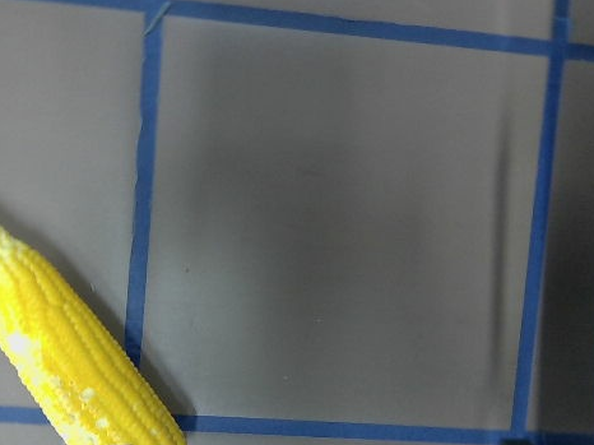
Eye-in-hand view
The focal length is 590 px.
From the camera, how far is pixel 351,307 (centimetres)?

around 36.0 cm

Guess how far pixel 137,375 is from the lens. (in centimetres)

around 31.7 cm

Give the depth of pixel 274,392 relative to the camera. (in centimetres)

around 35.4 cm

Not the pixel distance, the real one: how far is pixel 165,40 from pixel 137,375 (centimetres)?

around 18.9 cm

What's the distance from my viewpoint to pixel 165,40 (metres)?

around 0.337 m

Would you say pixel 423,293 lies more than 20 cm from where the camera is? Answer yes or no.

yes

